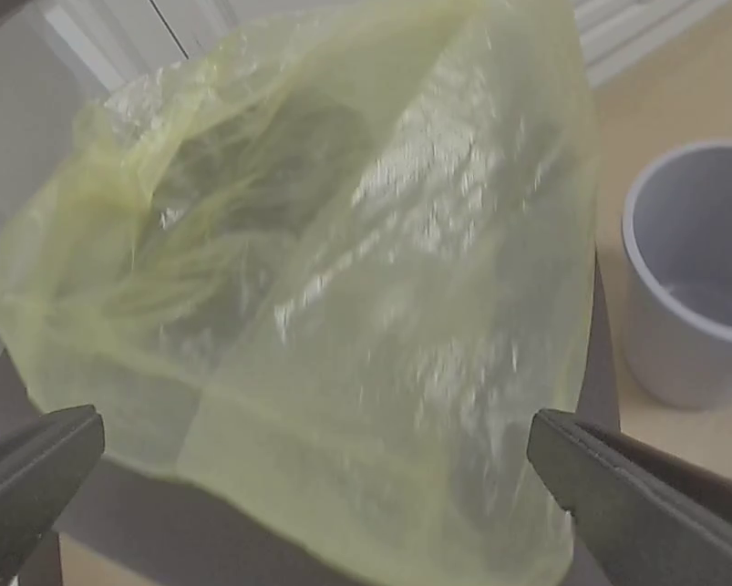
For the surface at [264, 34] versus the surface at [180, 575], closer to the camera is the surface at [180, 575].
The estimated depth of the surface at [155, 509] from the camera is 7.6 inches.
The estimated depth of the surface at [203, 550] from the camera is 7.1 inches.
